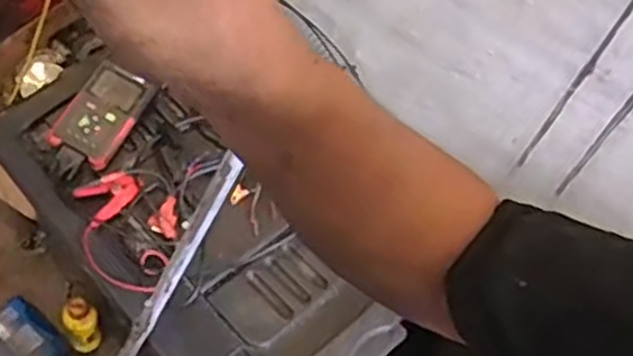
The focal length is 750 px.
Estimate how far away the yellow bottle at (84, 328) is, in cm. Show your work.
Edge pixels: (75, 294), (86, 354)
Real span ~ 11.4 cm
Span in pixels = sqrt((86 - 75)**2 + (354 - 294)**2) = 61 px
Depth = focal length * real span / span in pixels = 750 * 11.4 / 61 = 140.2 cm
